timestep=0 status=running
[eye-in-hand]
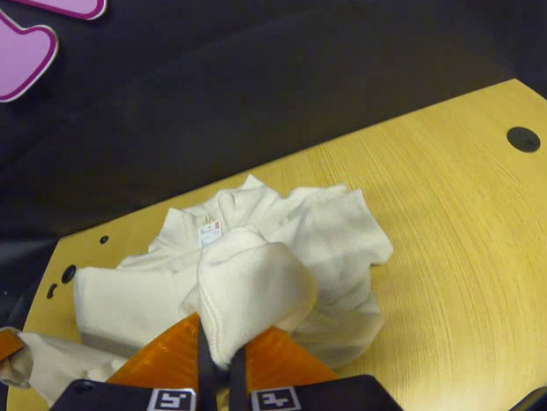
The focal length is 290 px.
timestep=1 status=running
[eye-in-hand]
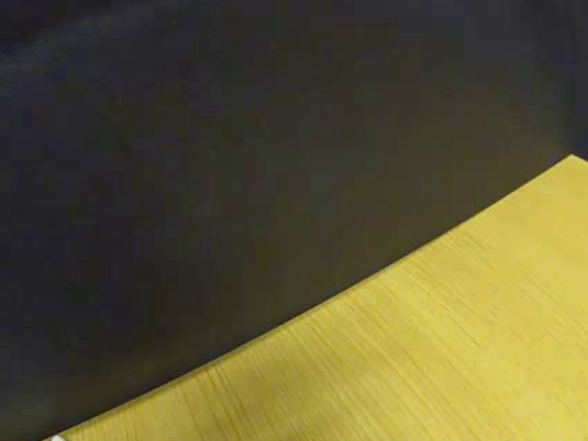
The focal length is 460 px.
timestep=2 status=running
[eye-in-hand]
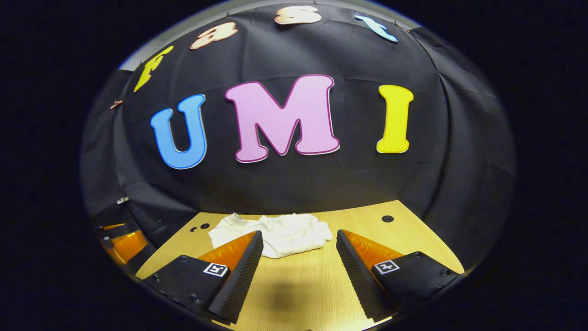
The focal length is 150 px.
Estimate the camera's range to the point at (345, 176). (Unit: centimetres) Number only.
56.0
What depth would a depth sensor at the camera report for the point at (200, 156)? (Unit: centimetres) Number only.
48.9
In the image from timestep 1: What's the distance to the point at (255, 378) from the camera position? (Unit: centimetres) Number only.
25.8
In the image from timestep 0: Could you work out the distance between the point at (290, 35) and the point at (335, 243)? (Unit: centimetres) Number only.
24.7
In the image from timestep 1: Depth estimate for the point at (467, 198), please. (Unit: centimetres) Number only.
33.1
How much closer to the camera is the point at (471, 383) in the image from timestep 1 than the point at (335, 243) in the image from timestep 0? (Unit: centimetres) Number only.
5.8
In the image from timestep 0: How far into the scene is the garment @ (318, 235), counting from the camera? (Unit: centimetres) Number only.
29.9
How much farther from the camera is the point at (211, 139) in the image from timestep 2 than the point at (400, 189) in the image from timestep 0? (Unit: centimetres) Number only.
12.7
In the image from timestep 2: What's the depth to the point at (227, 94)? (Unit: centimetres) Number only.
40.2
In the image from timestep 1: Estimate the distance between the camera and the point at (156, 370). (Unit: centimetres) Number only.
24.4
